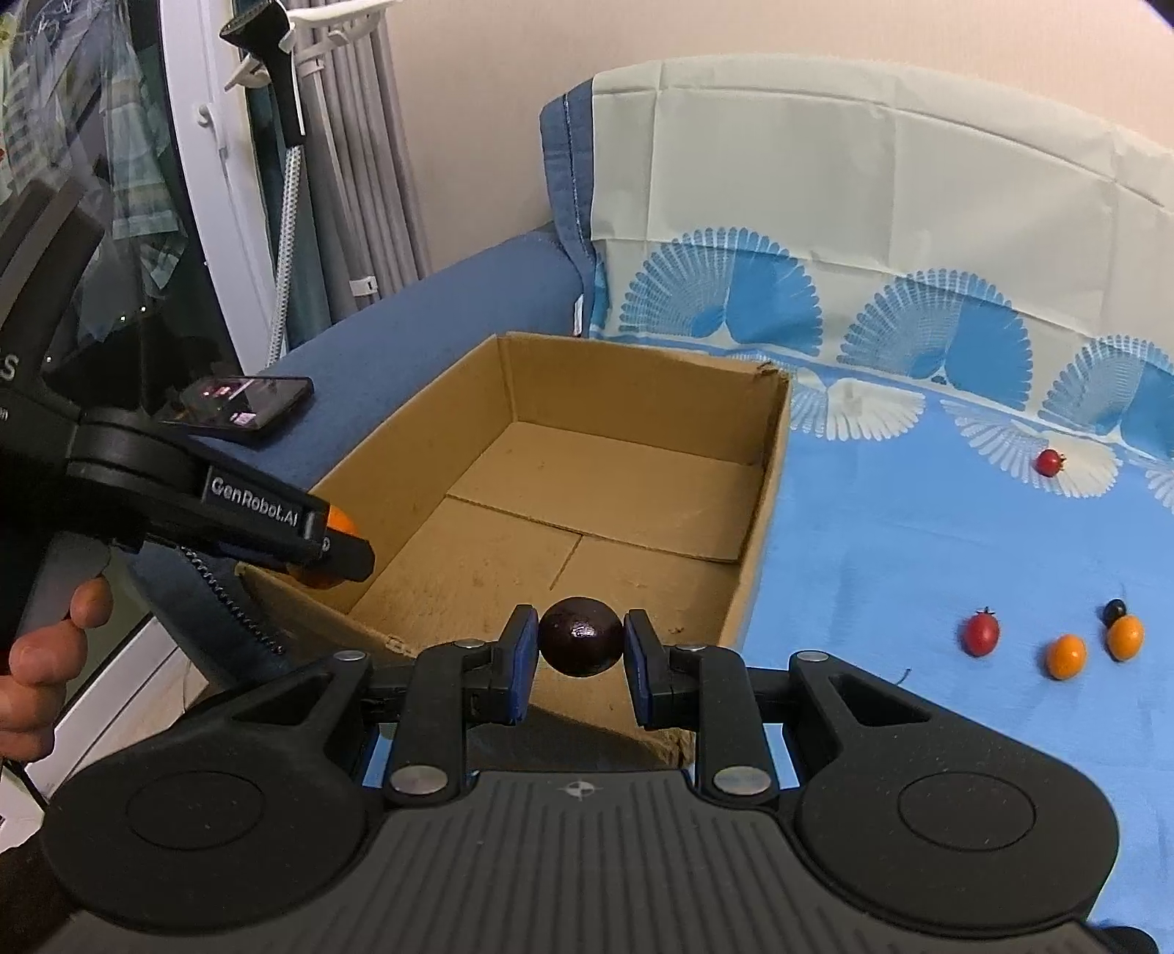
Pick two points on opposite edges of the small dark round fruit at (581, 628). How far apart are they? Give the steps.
Physical span ≈ 2.2 cm
Opposite edges: (581, 596), (581, 677)
Span in the image = 677 - 596 = 81 px
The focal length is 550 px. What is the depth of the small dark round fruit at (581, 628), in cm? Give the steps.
Depth = focal length · physical span / span in the image = 550 · 2.2 / 81 = 14.9 cm
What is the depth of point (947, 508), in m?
0.453
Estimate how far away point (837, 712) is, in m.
0.070
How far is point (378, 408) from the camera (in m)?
0.434
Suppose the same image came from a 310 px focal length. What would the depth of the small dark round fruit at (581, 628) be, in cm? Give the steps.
Depth = focal length · physical span / span in the image = 310 · 2.2 / 81 = 8.4 cm
